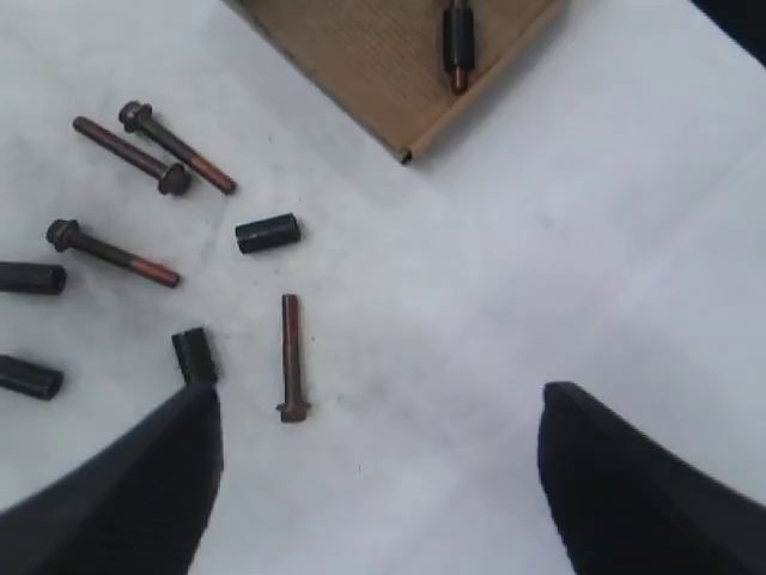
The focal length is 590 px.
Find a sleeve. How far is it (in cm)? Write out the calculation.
Pixel: (267, 231)
Edges: (237, 242), (299, 226)
Span in pixels = √((299 − 237)² + (242 − 226)²) = 64 px
Actual span ≈ 3.6 cm
Distance from the camera = focal length × actual span / span in pixels = 590 × 3.6 / 64 = 33.2 cm
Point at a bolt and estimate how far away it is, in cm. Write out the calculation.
Pixel: (292, 357)
Edges: (293, 295), (293, 423)
Span in pixels = 423 − 295 = 128 px
Actual span ≈ 7.2 cm
Distance from the camera = focal length × actual span / span in pixels = 590 × 7.2 / 128 = 33.2 cm
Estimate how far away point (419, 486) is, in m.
0.345
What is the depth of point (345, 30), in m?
0.349
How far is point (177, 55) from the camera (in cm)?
34.7
